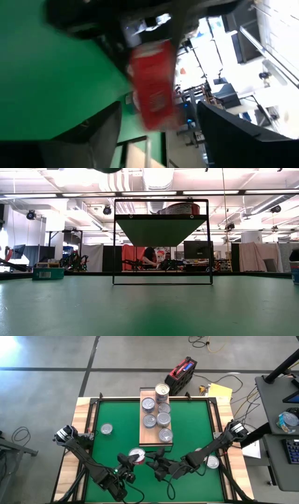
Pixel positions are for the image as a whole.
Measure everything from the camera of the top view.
Moving straight along its axis, the tool tip reaches the level of the can located at [152, 91] after 0.6 centimeters.
The arm's lateral step to align the jaws with the can located at [152, 91] is 0.8 centimeters to the left.
To line the gripper up with the can located at [152, 91] in its own frame, it must move 1.1 centimeters up.
